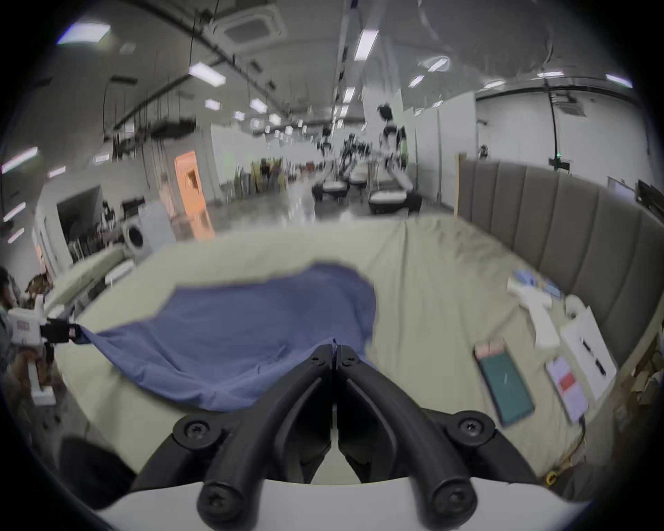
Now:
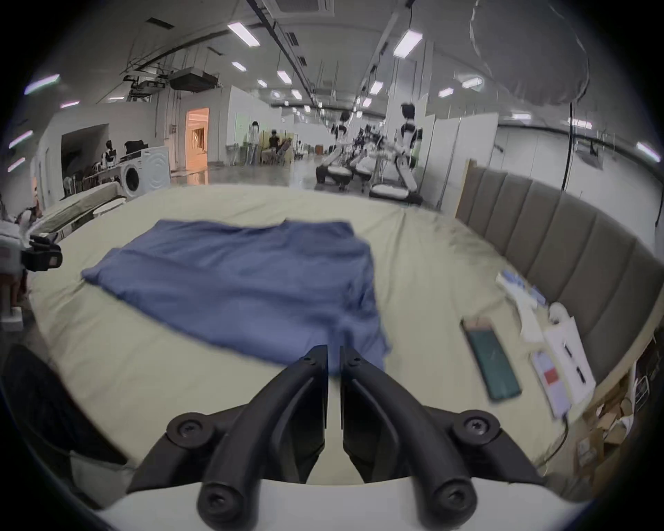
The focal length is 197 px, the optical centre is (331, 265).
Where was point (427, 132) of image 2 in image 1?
[410, 128]
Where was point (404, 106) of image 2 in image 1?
[380, 109]
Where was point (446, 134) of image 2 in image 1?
[428, 125]
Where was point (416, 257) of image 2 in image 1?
[423, 284]
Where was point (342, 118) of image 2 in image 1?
[325, 133]
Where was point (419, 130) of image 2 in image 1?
[401, 129]
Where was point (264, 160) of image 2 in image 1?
[260, 190]
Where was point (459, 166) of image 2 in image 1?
[449, 153]
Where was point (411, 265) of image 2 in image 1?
[418, 296]
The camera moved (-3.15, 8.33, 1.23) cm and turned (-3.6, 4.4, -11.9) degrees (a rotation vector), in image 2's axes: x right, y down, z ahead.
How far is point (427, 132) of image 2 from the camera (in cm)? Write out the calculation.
In image 1: (410, 128)
Lens distortion: too large to triangulate
Depth ≈ 336.8 cm
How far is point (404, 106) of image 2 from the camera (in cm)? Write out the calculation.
In image 1: (380, 109)
Lens distortion: too large to triangulate
Depth ≈ 189.4 cm
